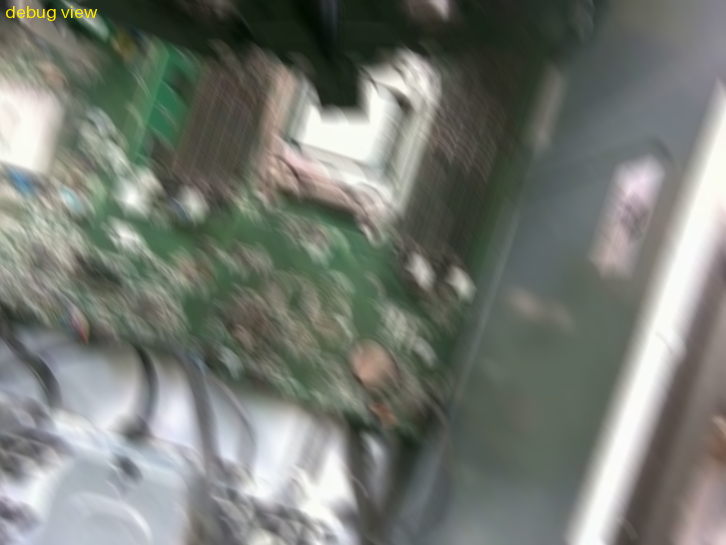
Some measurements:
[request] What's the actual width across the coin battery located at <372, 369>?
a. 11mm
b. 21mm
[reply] b
